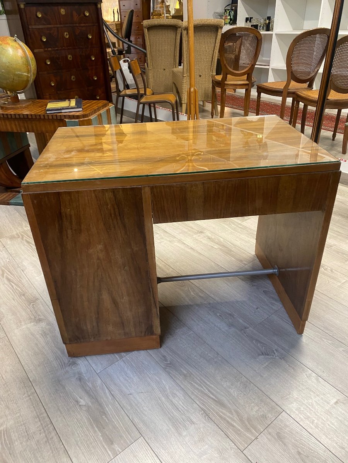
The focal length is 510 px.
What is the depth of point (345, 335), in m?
1.974
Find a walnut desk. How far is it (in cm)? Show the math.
Location: (161, 187)
Opposite edges: (38, 250), (340, 173)
Size in the image = sqrt((340 - 38)**2 + (250 - 173)**2) = 312 px
Real size ~ 104.2 cm
Distance = focal length * real size / size in the image = 510 * 104.2 / 312 = 170.3 cm
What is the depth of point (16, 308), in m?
2.175
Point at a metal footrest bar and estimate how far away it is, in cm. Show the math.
Location: (219, 275)
Opposite edges: (157, 280), (278, 271)
Size in the image = sqrt((278 - 157)**2 + (280 - 271)**2) = 121 px
Real size ~ 50.4 cm
Distance = focal length * real size / size in the image = 510 * 50.4 / 121 = 212.4 cm
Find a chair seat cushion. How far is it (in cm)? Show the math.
Location: (280, 87)
Opposite edges: (257, 87), (307, 87)
Size in the image = 307 - 257 = 50 px
Real size ~ 41.4 cm
Distance = focal length * real size / size in the image = 510 * 41.4 / 50 = 422.3 cm
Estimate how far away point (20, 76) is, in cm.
286.8
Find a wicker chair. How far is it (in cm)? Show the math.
Location: (201, 58)
Opposite edges: (184, 112), (209, 19)
Size in the image = sqrt((209 - 184)**2 + (112 - 19)**2) = 96 px
Real size ~ 90.1 cm
Distance = focal length * real size / size in the image = 510 * 90.1 / 96 = 478.7 cm
